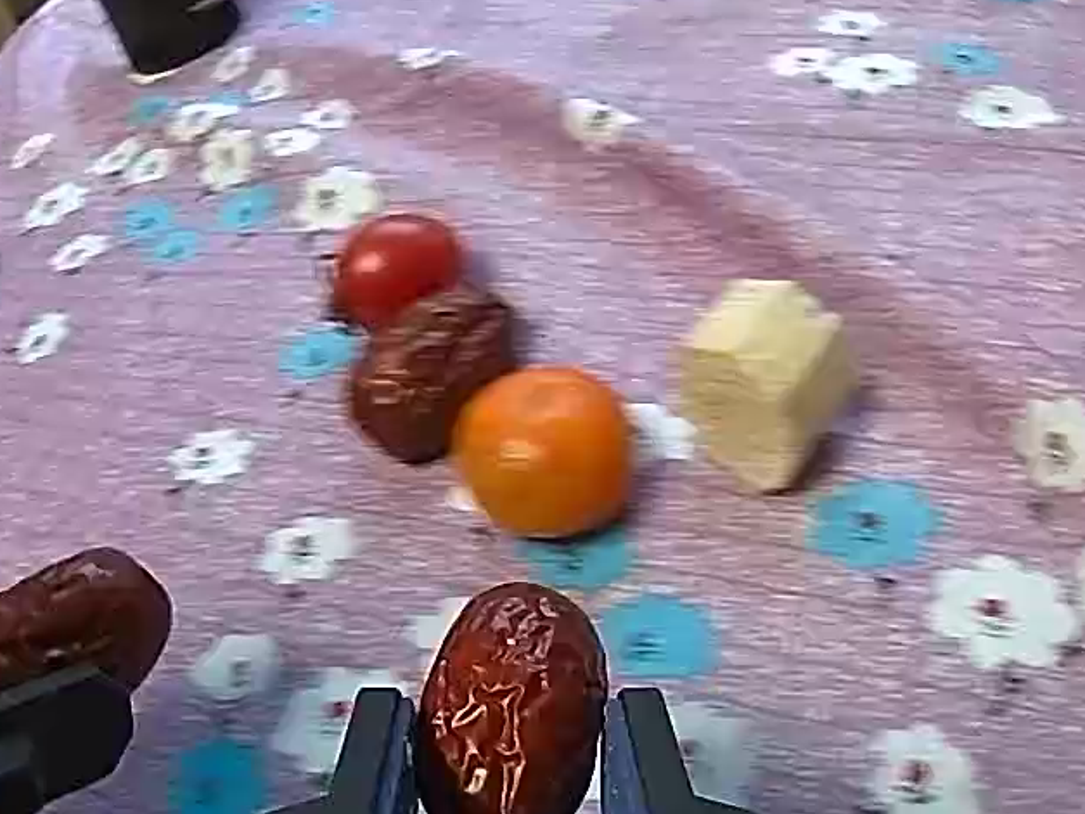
If this photo were turned upside down, which would then appear lower in it: the dark date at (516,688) or the orange at (544,445)?
A: the orange
B: the dark date
Answer: A
Under the rule 'ignore the dark date unless it is the farther of it and the orange at (544,445) from the lens', is the dark date ignored?
A: no
B: yes
Answer: B
